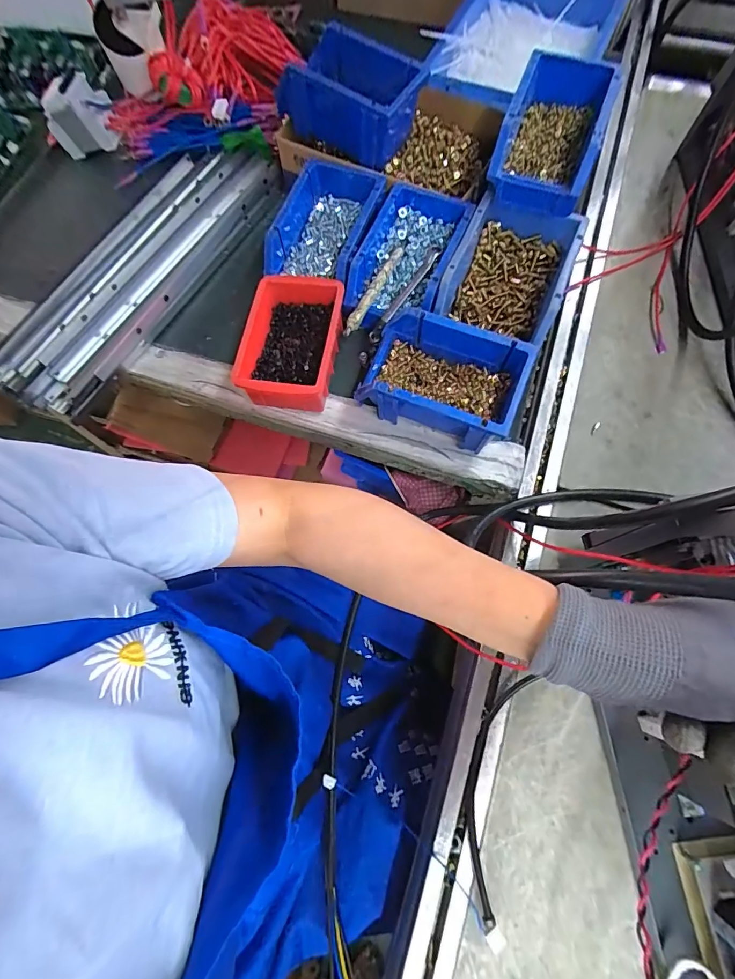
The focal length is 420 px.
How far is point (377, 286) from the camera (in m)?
0.47
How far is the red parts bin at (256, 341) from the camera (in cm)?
46.9
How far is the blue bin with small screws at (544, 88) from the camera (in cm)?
46.1
